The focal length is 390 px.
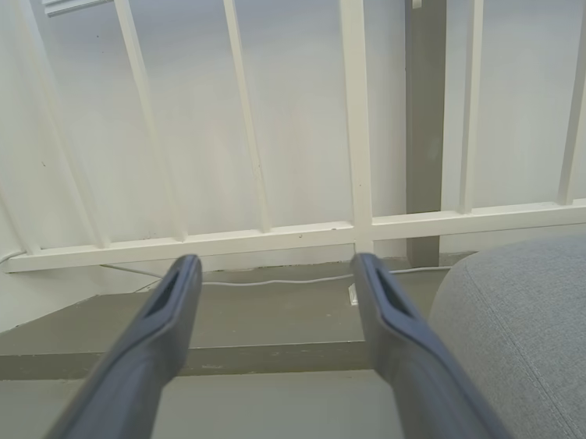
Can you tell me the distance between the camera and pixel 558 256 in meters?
0.451

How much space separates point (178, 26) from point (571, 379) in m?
0.981

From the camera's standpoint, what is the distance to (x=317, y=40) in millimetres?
919

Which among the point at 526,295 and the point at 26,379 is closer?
the point at 526,295

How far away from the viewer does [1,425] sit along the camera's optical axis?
72.1 cm

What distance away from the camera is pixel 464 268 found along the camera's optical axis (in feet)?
1.667

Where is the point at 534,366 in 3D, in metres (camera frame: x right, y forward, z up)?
(0.209, 0.340, -0.128)

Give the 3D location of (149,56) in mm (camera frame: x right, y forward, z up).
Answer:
(-359, 940, 409)

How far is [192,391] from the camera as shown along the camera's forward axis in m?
0.764

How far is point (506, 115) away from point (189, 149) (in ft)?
2.631

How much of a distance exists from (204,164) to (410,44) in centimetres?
57.8

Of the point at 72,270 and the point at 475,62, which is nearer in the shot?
the point at 475,62

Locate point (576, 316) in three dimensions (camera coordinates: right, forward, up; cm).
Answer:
(25.9, 36.2, -9.0)

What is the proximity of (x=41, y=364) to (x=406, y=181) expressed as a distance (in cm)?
101.4

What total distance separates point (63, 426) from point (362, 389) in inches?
29.58

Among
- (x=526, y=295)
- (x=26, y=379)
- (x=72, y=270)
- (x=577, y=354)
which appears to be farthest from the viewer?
(x=72, y=270)

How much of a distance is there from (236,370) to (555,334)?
60.5cm

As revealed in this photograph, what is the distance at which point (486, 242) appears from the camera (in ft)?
3.396

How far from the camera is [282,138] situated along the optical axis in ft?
3.308

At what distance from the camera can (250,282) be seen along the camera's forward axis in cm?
101.7

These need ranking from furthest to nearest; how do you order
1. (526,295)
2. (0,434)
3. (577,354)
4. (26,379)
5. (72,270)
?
(72,270) > (26,379) > (0,434) > (526,295) > (577,354)

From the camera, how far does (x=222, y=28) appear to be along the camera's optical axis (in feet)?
2.983

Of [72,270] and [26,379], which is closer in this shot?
[26,379]
